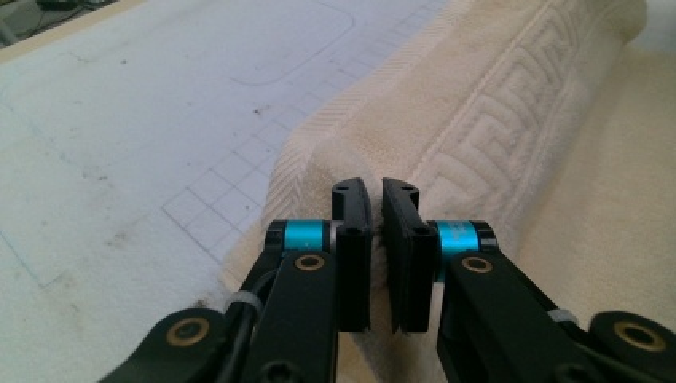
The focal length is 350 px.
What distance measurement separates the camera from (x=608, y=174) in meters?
0.218

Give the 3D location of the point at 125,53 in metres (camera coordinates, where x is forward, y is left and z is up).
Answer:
(0.323, 0.201, 0.130)

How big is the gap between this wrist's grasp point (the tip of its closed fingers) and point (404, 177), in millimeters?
25

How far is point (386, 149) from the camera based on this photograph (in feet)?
0.452

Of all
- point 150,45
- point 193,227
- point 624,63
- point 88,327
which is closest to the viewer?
point 88,327

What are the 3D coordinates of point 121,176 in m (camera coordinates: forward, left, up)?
(0.230, 0.145, 0.010)

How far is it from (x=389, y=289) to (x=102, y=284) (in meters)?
0.169

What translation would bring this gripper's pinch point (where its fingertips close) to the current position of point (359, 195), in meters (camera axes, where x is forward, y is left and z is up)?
(-0.017, 0.004, 0.006)

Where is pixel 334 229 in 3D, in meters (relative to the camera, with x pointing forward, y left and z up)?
(0.085, 0.001, -0.009)

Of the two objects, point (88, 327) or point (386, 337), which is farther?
point (88, 327)

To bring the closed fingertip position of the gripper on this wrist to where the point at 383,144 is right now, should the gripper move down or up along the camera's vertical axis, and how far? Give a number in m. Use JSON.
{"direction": "up", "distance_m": 0.026}

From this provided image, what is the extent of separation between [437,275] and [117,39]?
1.291ft

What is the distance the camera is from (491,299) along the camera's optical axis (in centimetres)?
6.1

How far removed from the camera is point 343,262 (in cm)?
8.1

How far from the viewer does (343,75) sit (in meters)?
0.289

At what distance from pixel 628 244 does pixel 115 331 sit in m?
0.273

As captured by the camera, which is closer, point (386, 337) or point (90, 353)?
point (386, 337)

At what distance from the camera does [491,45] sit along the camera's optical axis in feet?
0.591

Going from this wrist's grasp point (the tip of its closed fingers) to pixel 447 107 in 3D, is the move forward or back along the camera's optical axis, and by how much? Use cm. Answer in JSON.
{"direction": "forward", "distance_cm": 4.6}

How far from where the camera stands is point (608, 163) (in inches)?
8.79

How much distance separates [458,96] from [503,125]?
0.084ft

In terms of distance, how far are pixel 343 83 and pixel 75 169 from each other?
204 millimetres

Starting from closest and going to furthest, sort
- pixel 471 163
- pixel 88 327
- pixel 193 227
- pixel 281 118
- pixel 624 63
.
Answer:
1. pixel 471 163
2. pixel 88 327
3. pixel 193 227
4. pixel 281 118
5. pixel 624 63

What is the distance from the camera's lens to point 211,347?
5.3 centimetres

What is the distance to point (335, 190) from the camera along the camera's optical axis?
3.92 inches

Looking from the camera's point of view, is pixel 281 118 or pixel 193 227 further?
pixel 281 118

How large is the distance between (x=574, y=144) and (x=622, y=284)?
101mm
